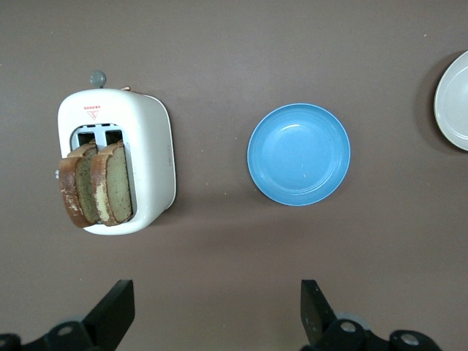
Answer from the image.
Question: When adding a border on one side to centre the white toaster, which side is left without a border, right or left?
Answer: Right

Question: Should a hand pushing the white toaster toward the gripper rest on its left side, camera's view?
Answer: Yes

